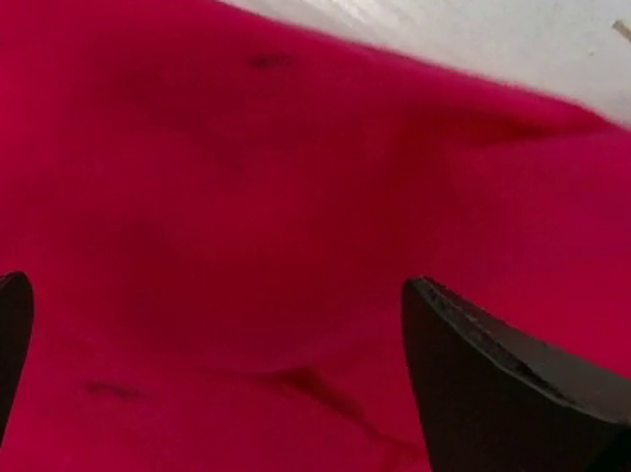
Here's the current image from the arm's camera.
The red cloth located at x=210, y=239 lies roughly 0.051 m from the fingertips.
